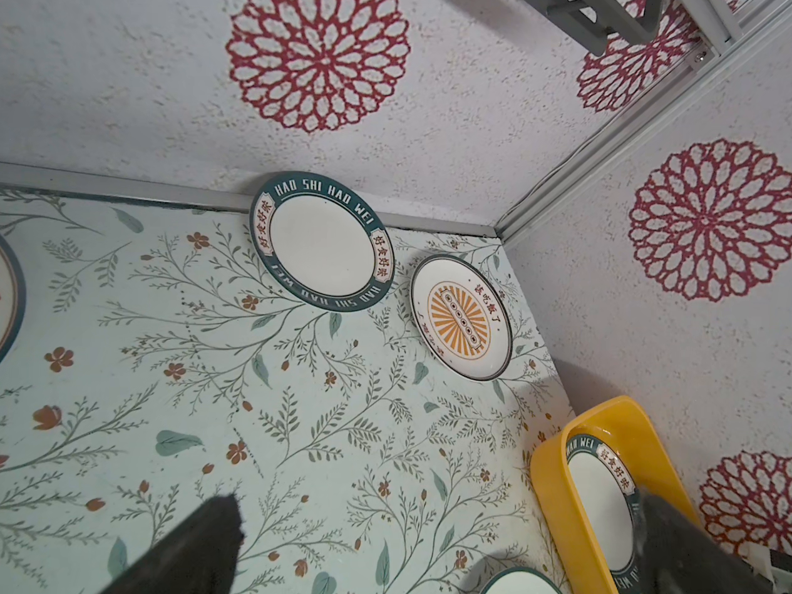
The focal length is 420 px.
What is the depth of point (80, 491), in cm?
28.2
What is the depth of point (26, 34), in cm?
29.9
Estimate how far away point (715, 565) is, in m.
0.07
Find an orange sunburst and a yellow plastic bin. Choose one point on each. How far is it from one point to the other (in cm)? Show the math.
Orange sunburst: pixel (456, 312), depth ≈ 59.0 cm
Yellow plastic bin: pixel (615, 421), depth ≈ 64.2 cm
Difference across the image ≈ 29.6 cm
Depth difference = 64.2 - 59.0 = 5.2 cm
Straight-line distance = sqrt(difference across the image^2 + depth difference^2) = sqrt(29.6^2 + 5.2^2) = 30.1 cm
